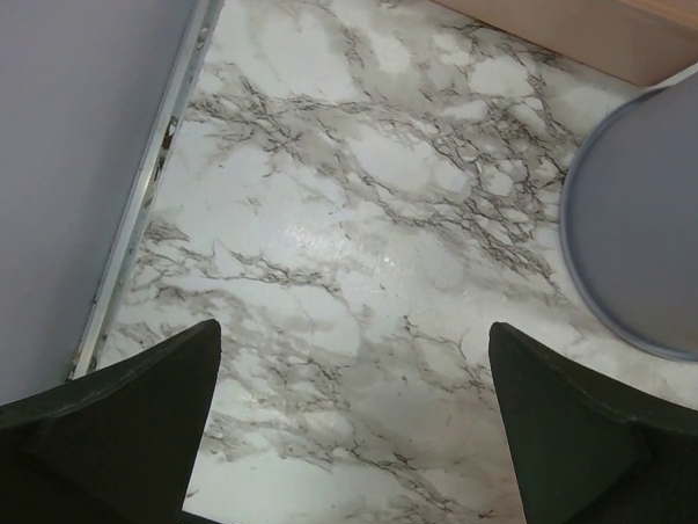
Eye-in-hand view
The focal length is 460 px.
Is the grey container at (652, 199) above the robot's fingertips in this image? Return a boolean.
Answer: True.
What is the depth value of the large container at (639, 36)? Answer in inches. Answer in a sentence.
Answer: In camera coordinates, the large container at (639, 36) has a depth of 13.7 inches.
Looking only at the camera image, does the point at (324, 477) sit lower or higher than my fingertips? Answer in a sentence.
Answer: In the camera image, the point at (324, 477) appears lower than the fingertips.
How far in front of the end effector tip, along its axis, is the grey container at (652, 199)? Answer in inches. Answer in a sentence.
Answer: Projected onto the approach axis, the distance from the fingertips to the grey container at (652, 199) comes to 5.8 inches.
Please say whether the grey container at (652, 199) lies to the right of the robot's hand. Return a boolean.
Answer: true
